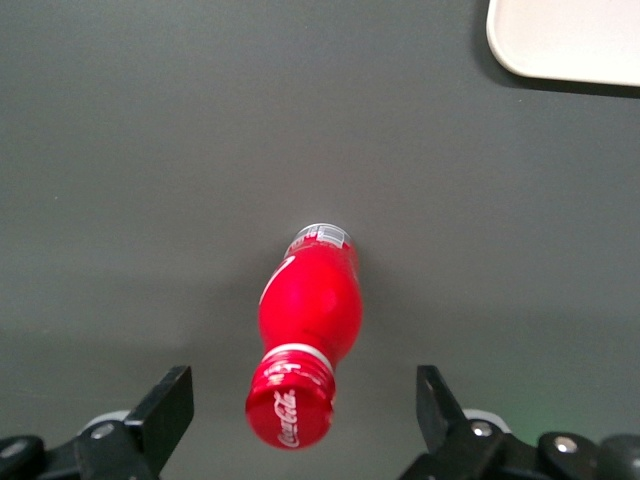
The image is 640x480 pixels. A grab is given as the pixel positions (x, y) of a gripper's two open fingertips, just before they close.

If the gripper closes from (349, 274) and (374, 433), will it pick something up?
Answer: No

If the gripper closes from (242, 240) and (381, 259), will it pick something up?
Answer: No

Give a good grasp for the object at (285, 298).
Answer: [[234, 338], [365, 355]]

